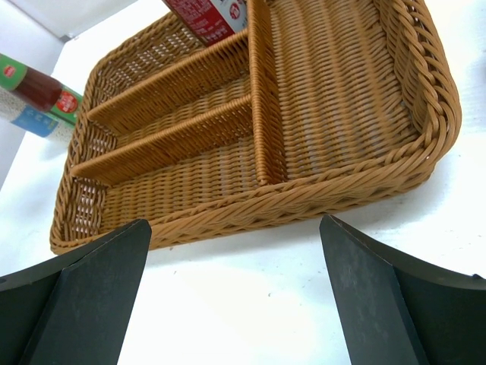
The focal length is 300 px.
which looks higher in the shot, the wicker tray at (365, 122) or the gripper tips the wicker tray at (365, 122)
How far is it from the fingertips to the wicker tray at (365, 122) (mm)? around 160mm
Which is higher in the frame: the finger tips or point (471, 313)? the finger tips
